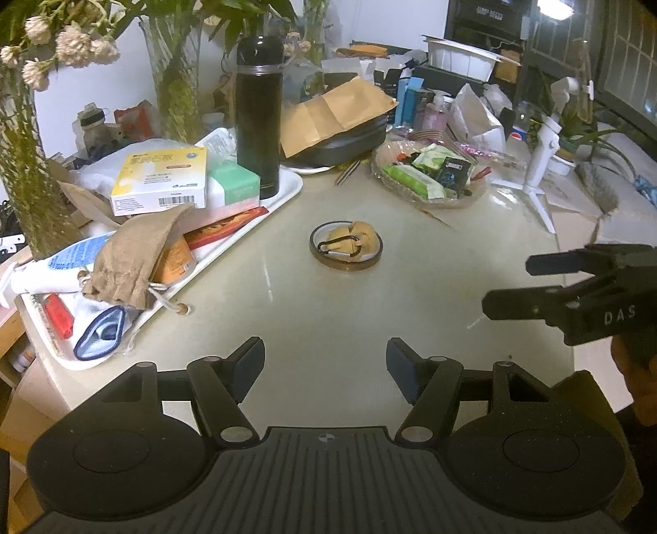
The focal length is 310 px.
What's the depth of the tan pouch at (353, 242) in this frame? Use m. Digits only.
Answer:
0.308
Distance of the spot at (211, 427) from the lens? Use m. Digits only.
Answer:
0.062
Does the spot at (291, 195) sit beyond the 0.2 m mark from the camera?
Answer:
Yes.
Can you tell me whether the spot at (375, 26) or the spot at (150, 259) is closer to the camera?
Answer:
spot at (150, 259)
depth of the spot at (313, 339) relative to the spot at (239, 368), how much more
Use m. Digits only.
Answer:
0.175
